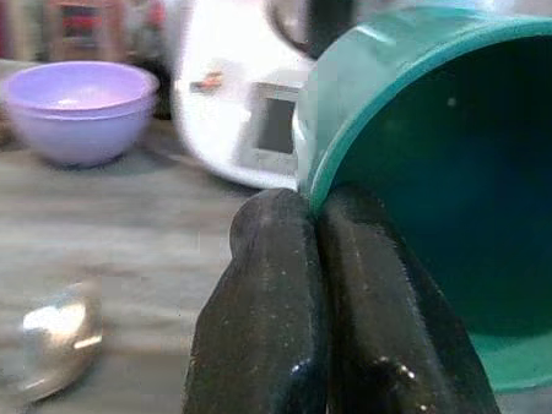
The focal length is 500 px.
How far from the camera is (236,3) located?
1.636ft

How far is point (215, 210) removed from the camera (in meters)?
0.436

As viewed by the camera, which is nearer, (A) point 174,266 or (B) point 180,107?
(A) point 174,266

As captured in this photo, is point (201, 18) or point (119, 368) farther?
point (201, 18)

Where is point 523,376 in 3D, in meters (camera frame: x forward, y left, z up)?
(0.112, -0.053, -0.037)

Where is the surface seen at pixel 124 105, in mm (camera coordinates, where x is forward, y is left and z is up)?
(442, 138, 92)

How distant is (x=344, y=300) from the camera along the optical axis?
0.217ft

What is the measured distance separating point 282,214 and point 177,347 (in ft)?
0.760

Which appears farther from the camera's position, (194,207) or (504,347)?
(194,207)

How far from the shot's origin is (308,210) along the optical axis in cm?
8.5

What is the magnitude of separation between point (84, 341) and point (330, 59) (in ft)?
0.679

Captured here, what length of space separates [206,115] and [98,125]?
0.321 ft

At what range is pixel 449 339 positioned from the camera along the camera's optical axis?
6.2 centimetres

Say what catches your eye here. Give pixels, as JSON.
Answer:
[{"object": "teal mug", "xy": [480, 203]}]

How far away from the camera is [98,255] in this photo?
35.8 cm

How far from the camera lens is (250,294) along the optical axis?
6.4 centimetres

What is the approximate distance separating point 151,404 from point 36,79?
38.0 centimetres

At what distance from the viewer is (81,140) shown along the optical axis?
1.446 ft
